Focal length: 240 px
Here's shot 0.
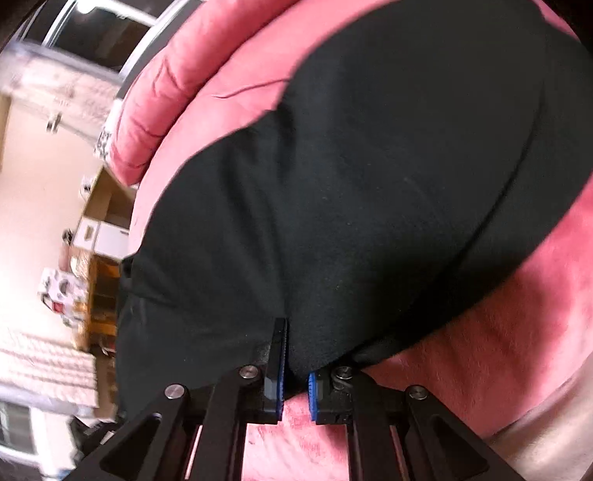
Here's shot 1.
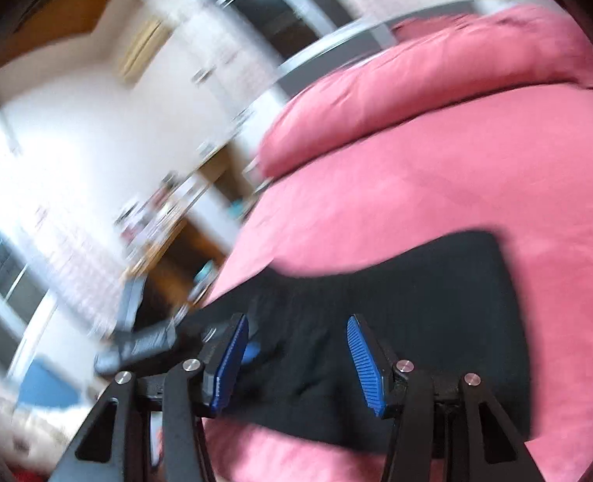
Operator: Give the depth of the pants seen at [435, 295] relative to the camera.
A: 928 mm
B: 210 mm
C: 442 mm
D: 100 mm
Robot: B
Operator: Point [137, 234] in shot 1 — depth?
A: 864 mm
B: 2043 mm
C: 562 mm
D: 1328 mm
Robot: D
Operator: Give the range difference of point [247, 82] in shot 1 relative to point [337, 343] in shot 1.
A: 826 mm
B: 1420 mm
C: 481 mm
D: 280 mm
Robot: B
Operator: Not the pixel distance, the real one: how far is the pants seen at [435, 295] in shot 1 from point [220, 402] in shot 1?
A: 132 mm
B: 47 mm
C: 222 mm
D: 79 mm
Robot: C
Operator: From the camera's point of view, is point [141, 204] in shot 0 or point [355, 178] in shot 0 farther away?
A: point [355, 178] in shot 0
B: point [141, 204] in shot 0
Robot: B
